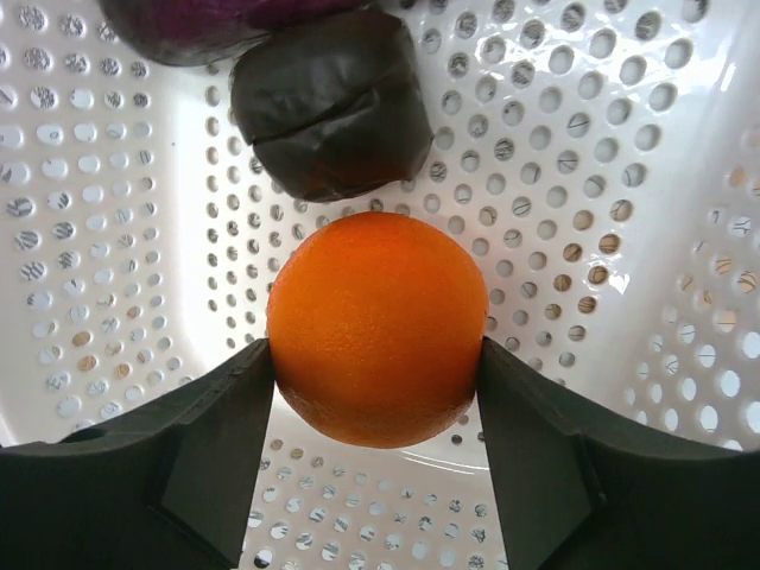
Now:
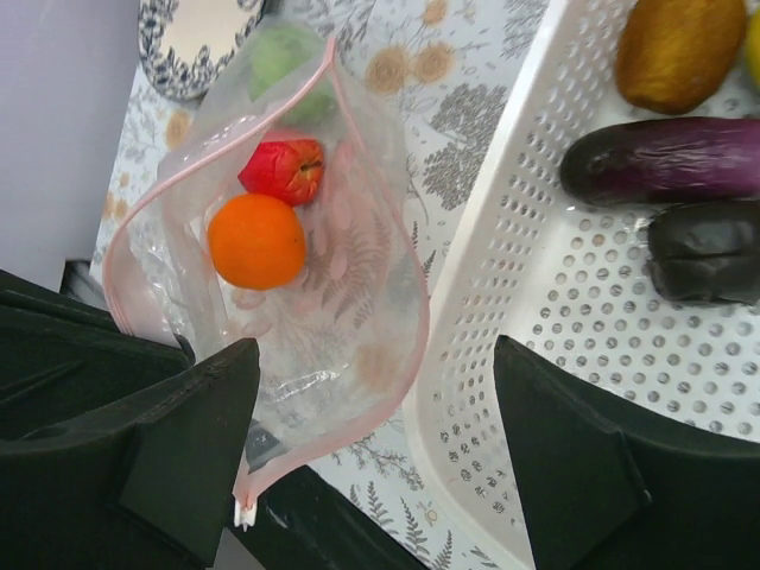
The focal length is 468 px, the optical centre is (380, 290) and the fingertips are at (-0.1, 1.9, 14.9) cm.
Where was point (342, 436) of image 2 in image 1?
out of view
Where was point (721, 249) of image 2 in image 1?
[317, 109]
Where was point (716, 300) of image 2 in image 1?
[350, 188]
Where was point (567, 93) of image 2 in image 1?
out of view
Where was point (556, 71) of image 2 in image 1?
out of view
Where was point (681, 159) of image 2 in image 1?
out of view
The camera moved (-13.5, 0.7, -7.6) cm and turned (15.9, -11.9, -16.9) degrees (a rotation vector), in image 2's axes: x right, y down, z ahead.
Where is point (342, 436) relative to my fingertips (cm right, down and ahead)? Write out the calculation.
Same point in image 1: out of view, so can't triangulate
Depth by eye ≈ 20.2 cm
Right of the camera = (x − centre x) × depth ÷ focal length = (342 − 380) × 20.2 ÷ 468 = -1.6 cm
Down from the camera = (y − centre y) × depth ÷ focal length = (436 − 290) × 20.2 ÷ 468 = 6.3 cm
From the fingertips = (right, down, depth) − fingertips = (-1.6, 6.3, 20.2) − (-0.1, 1.9, 14.9) = (-1.5, 4.4, 5.3) cm
Is that point where the fingertips would close? no
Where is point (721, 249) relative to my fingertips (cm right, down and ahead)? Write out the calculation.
Same point in image 1: (317, 109)
Lens distortion: small
With the camera's turn undone = (317, 109) rotated by (-15.9, 11.9, 16.9) degrees = (448, 250)
Disparity in x = 448 − 721 = -273 px
Pixels from centre = 448 − 380 = 68 px
Depth = (focal length × move right − pixels from centre × move ahead) ÷ disparity = (468 × (-13.5) − 68 × (-7.6)) ÷ (-273) = (-6318 − (-516.8)) ÷ (-273) = -5801.2 ÷ (-273) = 21.2 cm
Right of the camera ≈ 15.7 cm
Down from the camera ≈ -1.9 cm
From the fingertips = (right, down, depth) − fingertips = (15.7, -1.9, 21.2) − (-0.1, 1.9, 14.9) = (15.8, -3.8, 6.3) cm
Is that point where the fingertips would close? no
